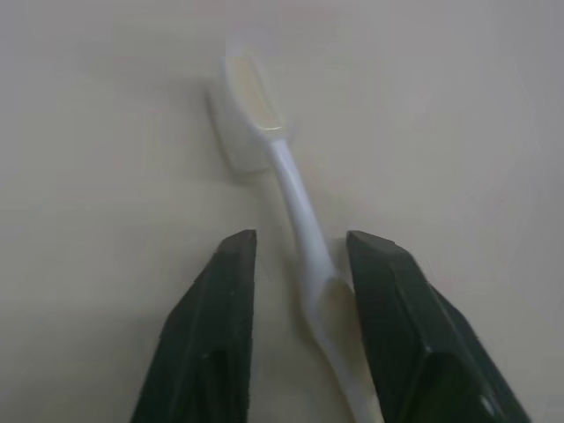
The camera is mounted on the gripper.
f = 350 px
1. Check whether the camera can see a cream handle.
yes
